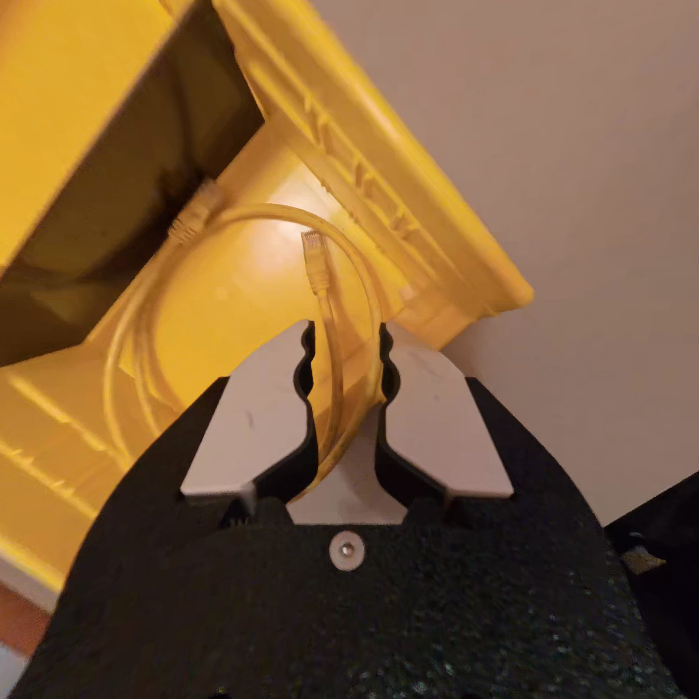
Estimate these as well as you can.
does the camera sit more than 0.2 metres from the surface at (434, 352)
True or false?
False
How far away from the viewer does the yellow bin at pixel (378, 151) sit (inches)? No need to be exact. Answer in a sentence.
From where the picture was taken, the yellow bin at pixel (378, 151) is about 3 inches away.
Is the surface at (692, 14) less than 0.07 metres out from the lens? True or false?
False
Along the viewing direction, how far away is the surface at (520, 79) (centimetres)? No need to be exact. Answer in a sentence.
The depth of the surface at (520, 79) is 16 centimetres.
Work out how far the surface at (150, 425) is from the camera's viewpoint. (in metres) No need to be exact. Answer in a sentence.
Along the camera's viewing axis, the surface at (150, 425) is 0.19 metres out.
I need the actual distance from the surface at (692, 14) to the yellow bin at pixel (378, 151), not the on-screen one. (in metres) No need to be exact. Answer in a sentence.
The distance separating the surface at (692, 14) and the yellow bin at pixel (378, 151) is roughly 0.20 metres.
